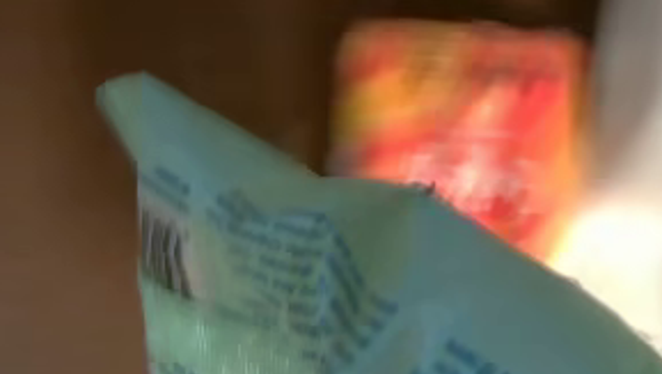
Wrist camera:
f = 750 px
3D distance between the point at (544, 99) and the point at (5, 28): 5.4 inches
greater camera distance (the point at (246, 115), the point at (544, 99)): the point at (246, 115)
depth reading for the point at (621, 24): 6.1 inches
